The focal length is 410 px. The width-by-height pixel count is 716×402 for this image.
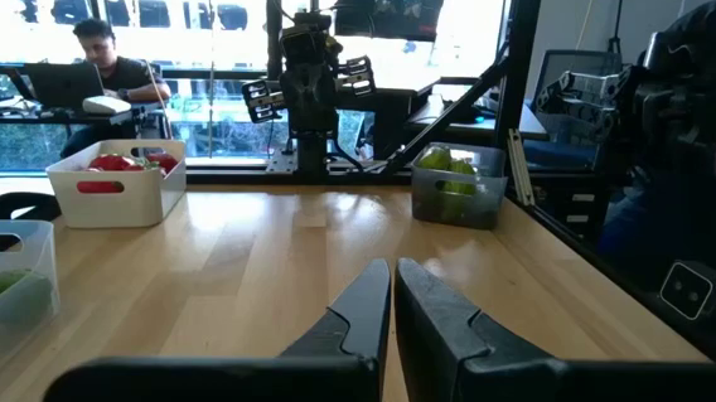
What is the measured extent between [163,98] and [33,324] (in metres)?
2.666

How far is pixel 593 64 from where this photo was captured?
2960 mm

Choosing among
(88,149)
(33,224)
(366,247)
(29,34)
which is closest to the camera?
(33,224)

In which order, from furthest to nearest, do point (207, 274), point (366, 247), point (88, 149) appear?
point (88, 149) > point (366, 247) > point (207, 274)

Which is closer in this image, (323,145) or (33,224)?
(33,224)

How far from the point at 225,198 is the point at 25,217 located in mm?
270

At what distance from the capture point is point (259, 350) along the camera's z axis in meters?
0.345

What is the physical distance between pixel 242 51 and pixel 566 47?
2.657m

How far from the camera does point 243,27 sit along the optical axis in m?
3.289

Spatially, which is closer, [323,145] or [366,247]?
[366,247]

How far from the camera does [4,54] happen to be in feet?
10.134

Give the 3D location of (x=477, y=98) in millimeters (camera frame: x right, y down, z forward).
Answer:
(219, -188, 751)

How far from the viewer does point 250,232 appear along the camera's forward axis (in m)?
0.567

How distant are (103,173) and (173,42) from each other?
10.559ft

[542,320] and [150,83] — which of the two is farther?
[150,83]

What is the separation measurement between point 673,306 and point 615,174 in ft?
1.664

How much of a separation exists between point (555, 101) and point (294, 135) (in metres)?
0.493

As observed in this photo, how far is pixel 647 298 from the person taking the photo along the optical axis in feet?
1.405

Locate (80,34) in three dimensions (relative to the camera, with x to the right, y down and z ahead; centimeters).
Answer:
(-160.4, -95.9, 232.5)

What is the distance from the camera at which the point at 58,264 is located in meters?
0.466

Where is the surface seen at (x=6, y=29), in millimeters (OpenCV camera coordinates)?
(-2653, -1295, 3046)

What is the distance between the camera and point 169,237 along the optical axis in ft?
1.786

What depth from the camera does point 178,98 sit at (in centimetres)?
337.0
